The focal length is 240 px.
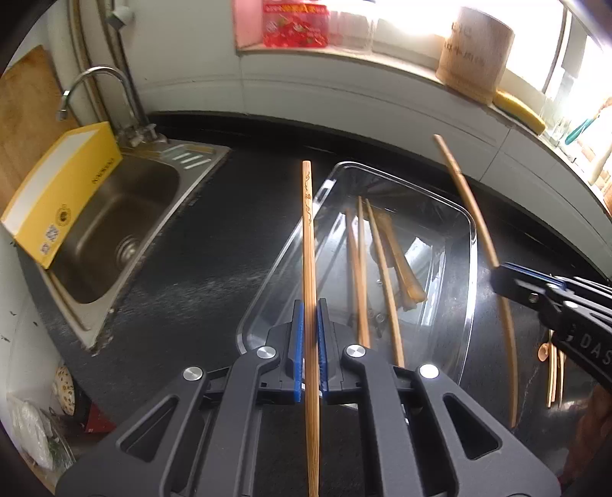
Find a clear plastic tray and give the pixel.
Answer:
[472, 237]

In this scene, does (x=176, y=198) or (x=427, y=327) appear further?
(x=176, y=198)

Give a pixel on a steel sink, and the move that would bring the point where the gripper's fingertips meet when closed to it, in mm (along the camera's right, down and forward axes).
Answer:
[114,229], offset (-310, -65, 155)

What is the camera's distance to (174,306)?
0.233 meters

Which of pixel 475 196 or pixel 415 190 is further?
pixel 475 196

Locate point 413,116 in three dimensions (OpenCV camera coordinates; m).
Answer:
(0.159, -0.196, 0.285)

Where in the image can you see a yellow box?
[57, 190]

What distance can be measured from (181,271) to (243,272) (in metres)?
0.081

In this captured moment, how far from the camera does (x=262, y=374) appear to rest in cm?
7.2

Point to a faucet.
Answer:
(97, 69)

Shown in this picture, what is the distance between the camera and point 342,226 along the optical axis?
0.964ft

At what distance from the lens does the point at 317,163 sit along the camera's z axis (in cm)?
36.7

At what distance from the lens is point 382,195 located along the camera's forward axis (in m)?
0.305

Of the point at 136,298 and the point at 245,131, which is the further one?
the point at 245,131

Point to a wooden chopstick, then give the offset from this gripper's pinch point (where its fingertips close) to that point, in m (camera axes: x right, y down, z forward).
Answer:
(308, 237), offset (0.001, -0.041, 0.014)

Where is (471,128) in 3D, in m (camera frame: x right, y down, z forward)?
(0.245, -0.178, 0.253)

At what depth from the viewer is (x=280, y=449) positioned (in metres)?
0.160

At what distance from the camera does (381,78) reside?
25.5 cm

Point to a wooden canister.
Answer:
[474, 53]

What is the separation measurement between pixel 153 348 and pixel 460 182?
0.333 m

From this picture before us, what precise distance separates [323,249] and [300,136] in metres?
0.224

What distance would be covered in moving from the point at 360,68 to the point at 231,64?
220mm

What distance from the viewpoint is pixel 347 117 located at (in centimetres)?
33.1
